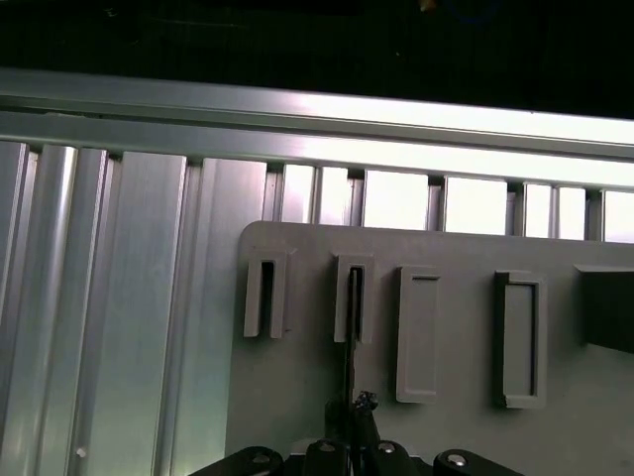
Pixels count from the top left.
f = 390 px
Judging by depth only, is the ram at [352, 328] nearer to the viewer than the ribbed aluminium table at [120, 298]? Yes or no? Yes.
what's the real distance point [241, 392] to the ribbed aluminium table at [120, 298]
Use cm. 7.2 centimetres.
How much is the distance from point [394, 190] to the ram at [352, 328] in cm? 7.3 centimetres.
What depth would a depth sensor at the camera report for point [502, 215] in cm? 19.2 centimetres.
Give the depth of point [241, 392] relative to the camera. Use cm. 17.9 centimetres.
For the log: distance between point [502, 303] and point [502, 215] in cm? 4.5 centimetres.
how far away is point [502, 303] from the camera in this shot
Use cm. 17.6 centimetres.
